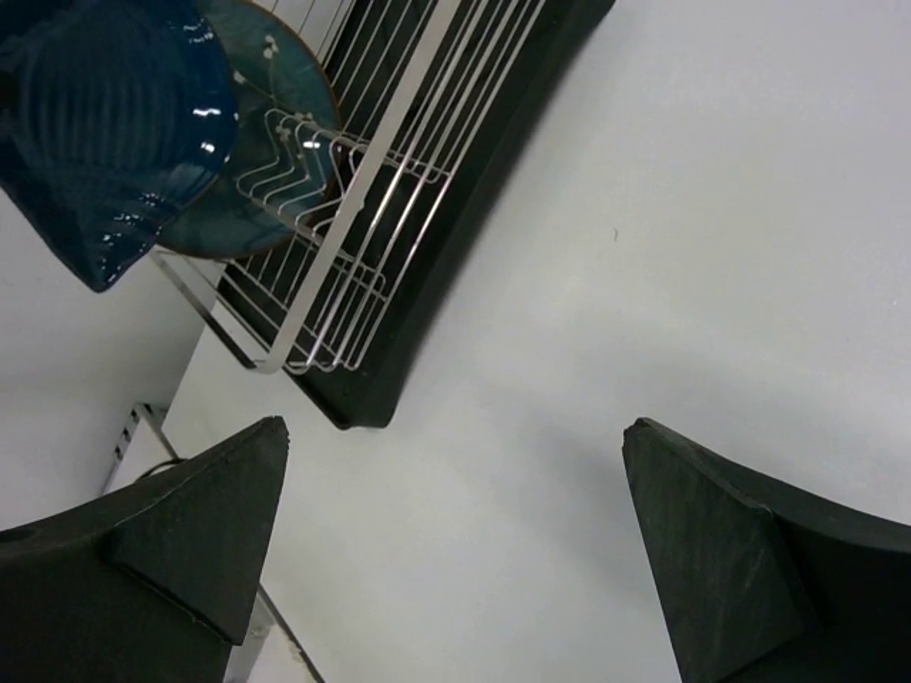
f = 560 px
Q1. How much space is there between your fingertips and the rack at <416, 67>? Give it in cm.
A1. 27.1 centimetres.

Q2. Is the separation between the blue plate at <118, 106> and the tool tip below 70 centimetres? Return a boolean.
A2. True

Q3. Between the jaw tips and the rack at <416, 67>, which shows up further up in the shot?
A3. The rack at <416, 67>.

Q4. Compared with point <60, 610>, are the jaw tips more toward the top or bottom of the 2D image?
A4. Top.

